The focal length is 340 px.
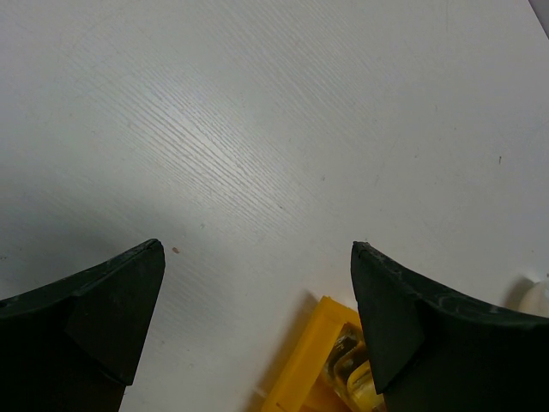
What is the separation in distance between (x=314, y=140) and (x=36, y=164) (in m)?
0.228

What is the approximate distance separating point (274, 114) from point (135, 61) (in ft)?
0.394

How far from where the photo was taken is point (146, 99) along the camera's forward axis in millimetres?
263

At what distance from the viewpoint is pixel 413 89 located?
36.0cm

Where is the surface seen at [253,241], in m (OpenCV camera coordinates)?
(-0.013, 0.029, 0.307)

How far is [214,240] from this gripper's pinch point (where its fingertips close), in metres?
0.150

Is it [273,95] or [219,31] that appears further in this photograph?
[273,95]

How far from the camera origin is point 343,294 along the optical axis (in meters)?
0.351

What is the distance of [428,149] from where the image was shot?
0.376 meters

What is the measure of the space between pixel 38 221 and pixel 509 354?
28.0cm

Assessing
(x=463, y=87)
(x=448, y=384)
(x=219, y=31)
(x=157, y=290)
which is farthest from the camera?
(x=463, y=87)

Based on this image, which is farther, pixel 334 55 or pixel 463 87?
pixel 463 87

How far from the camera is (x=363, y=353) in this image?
13.44 inches

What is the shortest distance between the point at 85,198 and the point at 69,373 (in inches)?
7.88

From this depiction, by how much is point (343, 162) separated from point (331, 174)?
18mm

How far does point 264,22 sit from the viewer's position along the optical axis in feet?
0.957

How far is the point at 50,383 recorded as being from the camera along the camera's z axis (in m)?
0.074

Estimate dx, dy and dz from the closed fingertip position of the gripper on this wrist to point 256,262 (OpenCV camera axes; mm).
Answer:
(-6, 32, 161)

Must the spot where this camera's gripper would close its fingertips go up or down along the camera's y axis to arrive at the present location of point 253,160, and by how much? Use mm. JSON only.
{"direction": "up", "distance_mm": 60}

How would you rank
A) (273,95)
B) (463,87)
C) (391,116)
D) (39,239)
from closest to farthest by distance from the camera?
(39,239), (273,95), (391,116), (463,87)

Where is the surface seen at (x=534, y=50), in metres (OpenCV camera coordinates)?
(0.340, -0.203, 0.426)

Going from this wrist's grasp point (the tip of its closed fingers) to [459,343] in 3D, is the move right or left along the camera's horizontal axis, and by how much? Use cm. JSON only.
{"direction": "right", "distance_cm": 4.2}

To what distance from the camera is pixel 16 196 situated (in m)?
0.236

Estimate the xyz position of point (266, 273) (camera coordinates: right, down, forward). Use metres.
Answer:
(-0.002, 0.060, 0.315)

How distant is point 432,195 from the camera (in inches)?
15.15

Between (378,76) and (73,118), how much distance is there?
0.282 meters

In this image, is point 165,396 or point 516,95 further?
point 516,95
